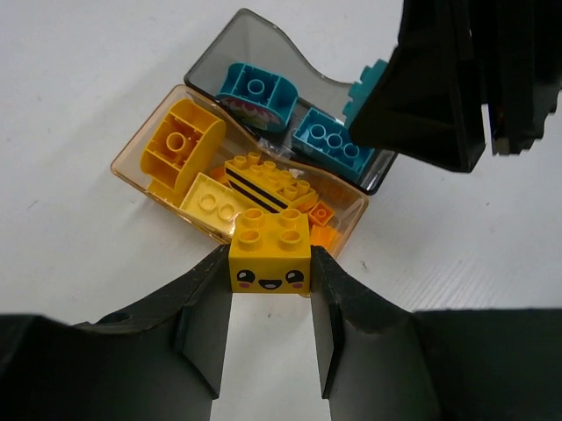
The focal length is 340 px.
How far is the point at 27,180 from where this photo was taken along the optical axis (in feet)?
0.939

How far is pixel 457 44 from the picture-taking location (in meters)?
0.120

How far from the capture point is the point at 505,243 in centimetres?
29.6

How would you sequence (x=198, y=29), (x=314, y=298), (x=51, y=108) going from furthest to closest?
(x=198, y=29) → (x=51, y=108) → (x=314, y=298)

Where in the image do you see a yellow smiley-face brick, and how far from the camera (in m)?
[269,254], 0.130 m

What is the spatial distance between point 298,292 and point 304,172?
140mm

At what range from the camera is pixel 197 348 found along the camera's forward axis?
88 mm

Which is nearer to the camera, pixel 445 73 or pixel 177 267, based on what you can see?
pixel 445 73

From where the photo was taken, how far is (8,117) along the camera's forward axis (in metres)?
0.298

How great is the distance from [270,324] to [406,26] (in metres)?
0.219

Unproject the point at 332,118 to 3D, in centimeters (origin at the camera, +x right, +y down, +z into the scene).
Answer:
(4.2, -8.2, 29.2)

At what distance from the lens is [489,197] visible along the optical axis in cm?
30.5

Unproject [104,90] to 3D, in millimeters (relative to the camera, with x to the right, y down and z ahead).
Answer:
(-162, -113, 309)

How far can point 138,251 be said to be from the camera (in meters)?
0.278

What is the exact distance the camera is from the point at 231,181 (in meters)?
0.257

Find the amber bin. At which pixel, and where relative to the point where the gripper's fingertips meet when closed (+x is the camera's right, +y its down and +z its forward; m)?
[132, 167], offset (-0.099, -0.050, 0.087)

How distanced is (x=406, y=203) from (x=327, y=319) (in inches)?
9.26

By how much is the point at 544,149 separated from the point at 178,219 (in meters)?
0.341

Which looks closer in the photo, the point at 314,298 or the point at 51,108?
the point at 314,298
